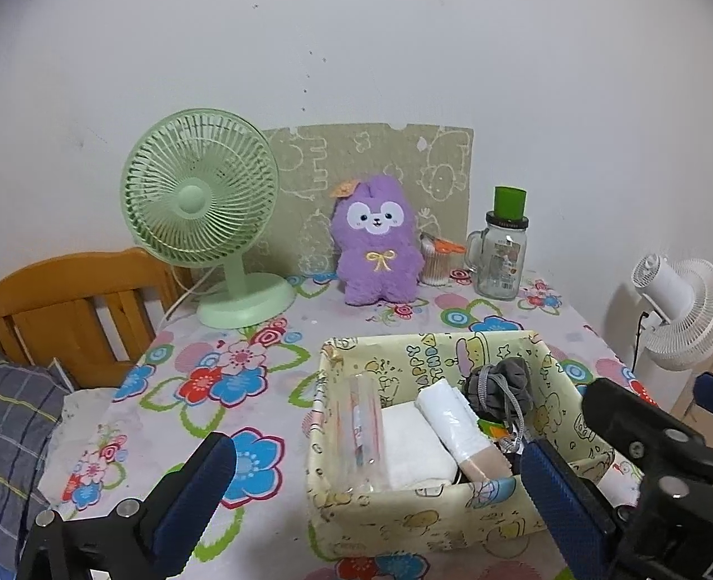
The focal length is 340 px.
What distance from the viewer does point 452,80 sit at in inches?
20.47

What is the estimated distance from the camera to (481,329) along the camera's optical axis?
0.469 metres

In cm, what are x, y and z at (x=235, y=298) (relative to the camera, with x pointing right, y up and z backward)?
(-19.7, -1.0, -53.7)

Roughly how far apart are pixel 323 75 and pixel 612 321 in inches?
35.52

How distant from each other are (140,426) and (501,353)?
0.394 metres

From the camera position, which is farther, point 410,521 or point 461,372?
point 461,372

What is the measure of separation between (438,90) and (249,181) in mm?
378

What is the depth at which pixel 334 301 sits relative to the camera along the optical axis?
55.8cm

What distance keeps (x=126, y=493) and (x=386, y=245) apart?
1.554 feet

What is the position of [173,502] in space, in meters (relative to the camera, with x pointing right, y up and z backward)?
(-0.047, -0.050, -0.064)

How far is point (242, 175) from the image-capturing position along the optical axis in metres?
0.385

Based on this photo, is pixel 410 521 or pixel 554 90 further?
pixel 554 90

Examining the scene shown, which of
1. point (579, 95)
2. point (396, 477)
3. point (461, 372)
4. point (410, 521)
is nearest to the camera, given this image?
point (410, 521)

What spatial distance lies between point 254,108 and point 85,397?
2.041 feet

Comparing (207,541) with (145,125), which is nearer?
(207,541)

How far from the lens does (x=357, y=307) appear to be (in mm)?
538

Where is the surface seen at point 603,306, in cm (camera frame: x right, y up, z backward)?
(63.5, -2.0, -72.3)

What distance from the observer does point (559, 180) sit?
1.953 ft

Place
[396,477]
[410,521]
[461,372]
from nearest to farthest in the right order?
[410,521] < [396,477] < [461,372]

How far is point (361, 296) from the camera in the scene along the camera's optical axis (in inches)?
20.93

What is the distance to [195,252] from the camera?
415mm

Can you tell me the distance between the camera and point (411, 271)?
538 millimetres

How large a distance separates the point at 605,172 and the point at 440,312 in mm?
522
